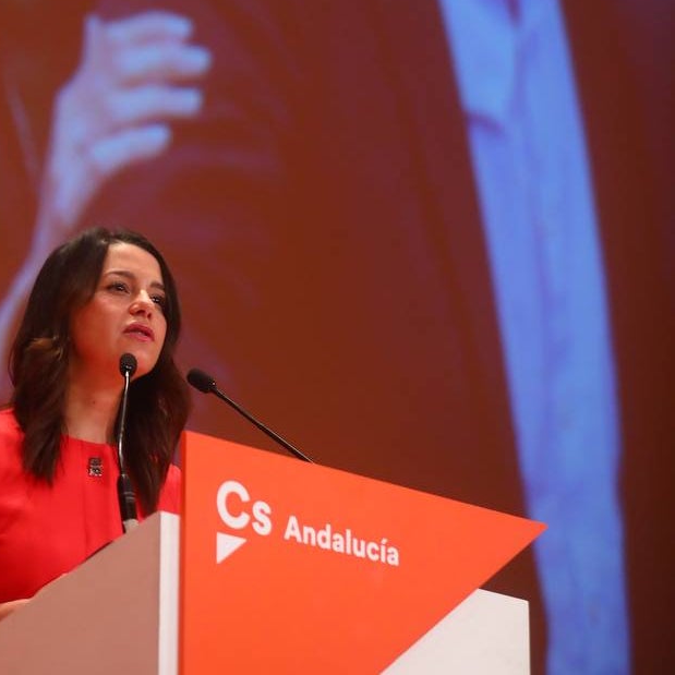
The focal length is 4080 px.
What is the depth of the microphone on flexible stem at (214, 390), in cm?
519.9
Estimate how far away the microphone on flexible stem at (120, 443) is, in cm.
517.6
